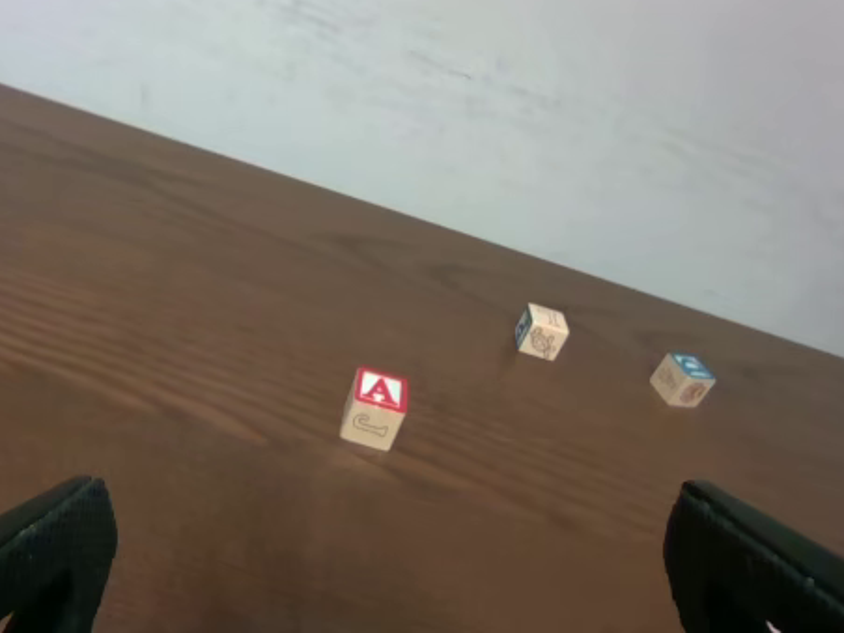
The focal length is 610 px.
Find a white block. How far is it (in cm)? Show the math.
Position in the image: (540, 333)
Endpoints: (517, 324), (565, 340)
Apparent size = √((565 − 517)² + (340 − 324)²) = 51 px
Physical size ≈ 3.8 cm
Distance = focal length × physical size ÷ apparent size = 610 × 3.8 ÷ 51 = 45.5 cm
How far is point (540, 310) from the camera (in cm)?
46.9
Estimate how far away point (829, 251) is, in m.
0.64
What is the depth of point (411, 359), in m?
0.42
